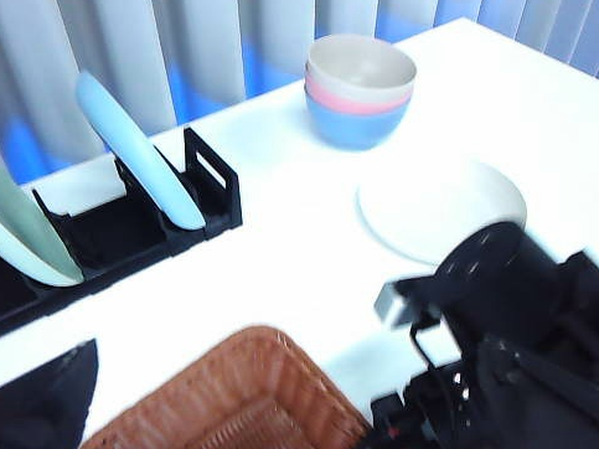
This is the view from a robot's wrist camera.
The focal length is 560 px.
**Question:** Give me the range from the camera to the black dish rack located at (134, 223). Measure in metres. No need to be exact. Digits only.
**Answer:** 0.66

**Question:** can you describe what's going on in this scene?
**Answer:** a white table holds some dishes, including a stack of bowls, a white plate and a black rack with plates standing in it. a brown basket sits at the front, with dark gripper parts showing at the edges. pale vertical blinds hang behind the table.

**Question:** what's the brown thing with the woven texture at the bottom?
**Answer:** it's a brown woven-looking basket.

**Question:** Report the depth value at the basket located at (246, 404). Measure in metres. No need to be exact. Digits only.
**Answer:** 0.50

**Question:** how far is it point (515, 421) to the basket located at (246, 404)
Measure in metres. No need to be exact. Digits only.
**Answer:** 0.44

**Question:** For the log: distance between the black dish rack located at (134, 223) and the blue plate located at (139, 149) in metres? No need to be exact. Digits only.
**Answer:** 0.16

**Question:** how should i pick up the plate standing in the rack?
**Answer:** pinch its upper rim and lift straight up

